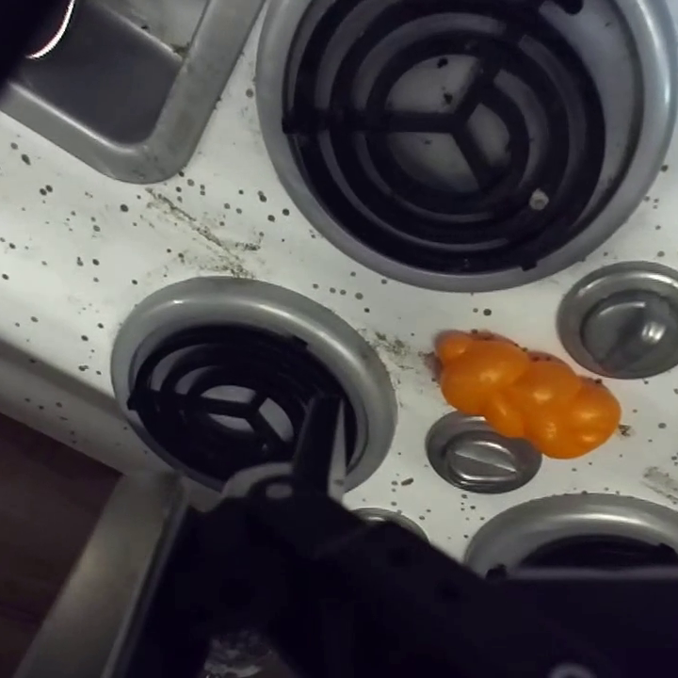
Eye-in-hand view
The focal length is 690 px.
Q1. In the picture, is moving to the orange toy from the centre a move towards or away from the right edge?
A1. Towards.

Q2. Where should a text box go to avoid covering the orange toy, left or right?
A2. Left.

